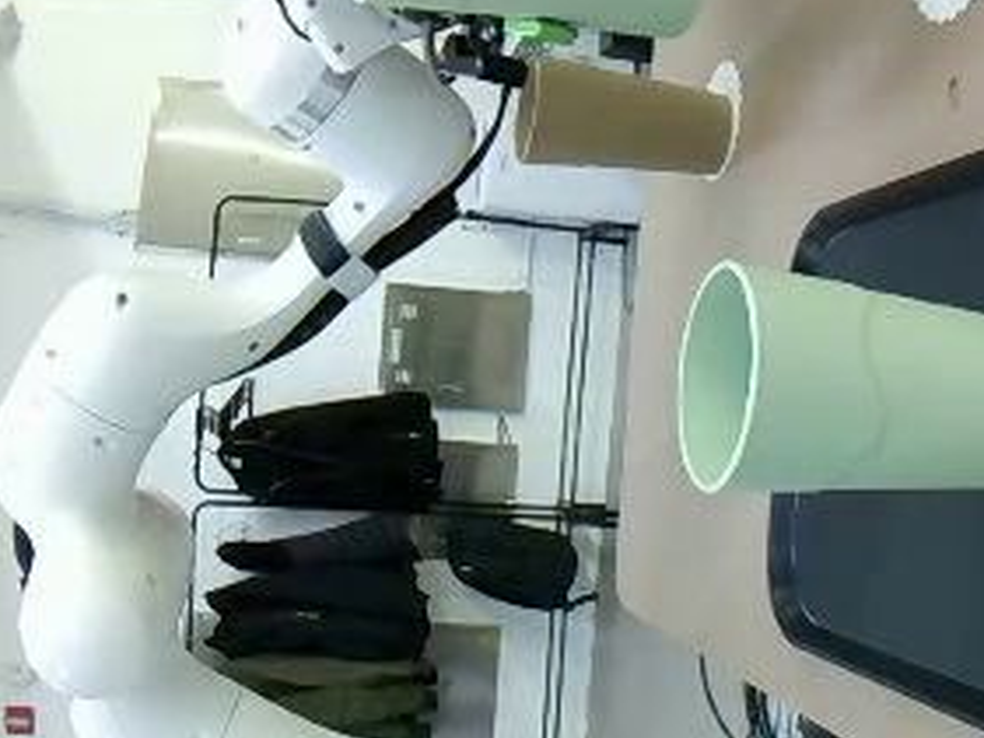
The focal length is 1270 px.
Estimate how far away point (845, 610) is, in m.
0.720
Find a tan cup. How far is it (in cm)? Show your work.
Location: (579, 113)
Edge pixels: (622, 165), (628, 74)
Size in the image = sqrt((628 - 622)^2 + (165 - 74)^2) = 91 px
True size: about 6.9 cm
Depth = focal length * true size / size in the image = 1270 * 6.9 / 91 = 96.3 cm
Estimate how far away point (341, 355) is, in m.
4.157
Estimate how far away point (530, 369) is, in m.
4.347
